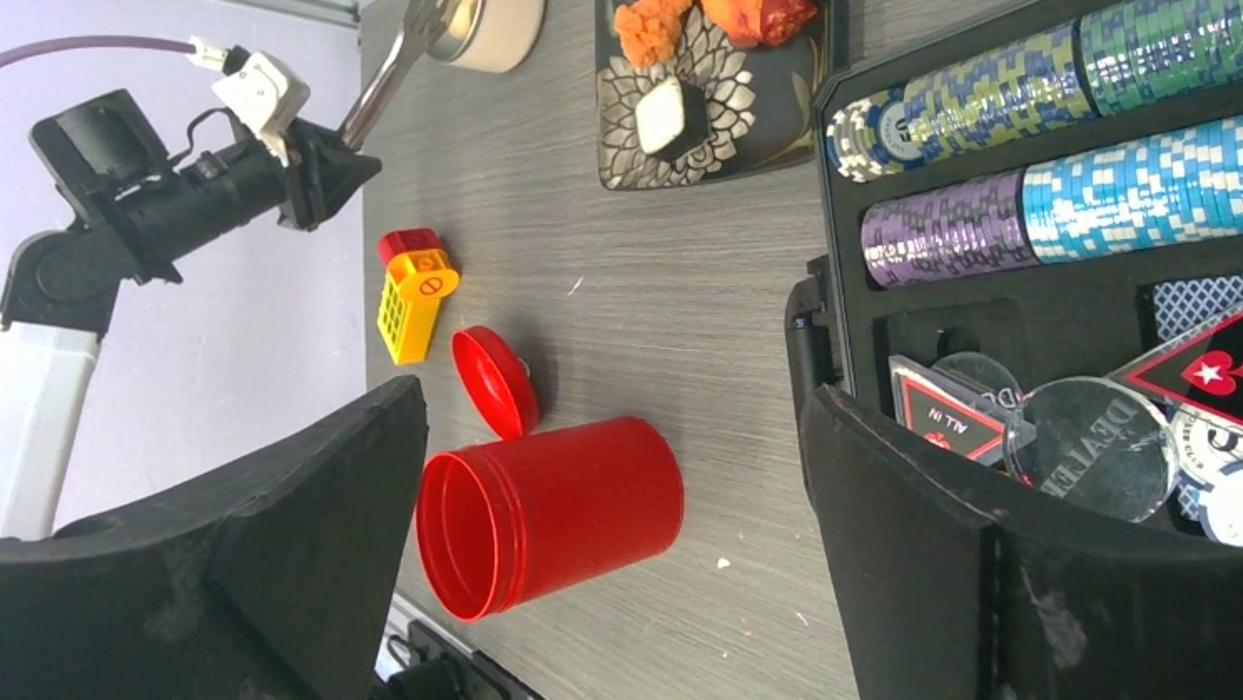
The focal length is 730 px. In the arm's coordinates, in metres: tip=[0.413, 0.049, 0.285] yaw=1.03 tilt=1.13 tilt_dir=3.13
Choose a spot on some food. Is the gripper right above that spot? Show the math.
Food: pixel (672, 111)
Where the gripper would land: (1011, 361)
Error right in the image ≈ -0.198 m
Error up in the image ≈ 0.152 m
Image right, in the arm's axes = (cos(yaw), sin(yaw)) = (cos(1.03), sin(1.03)) = (0.515, 0.857)
Image up, in the arm's axes = (-sin(yaw), cos(yaw)) = (-0.857, 0.515)
Move = error right · image right + error up · image up = -0.198 · (0.515, 0.857) + 0.152 · (-0.857, 0.515) = (-0.232, -0.091) m
New position = tip + move = (0.413, 0.049) + (-0.232, -0.091) = (0.181, -0.042) m
Length of the move = √((-0.232)² + (-0.091)²) = 0.249 m
Lined up (within 0.02 m)? 0.249 ≥ 0.02, so no
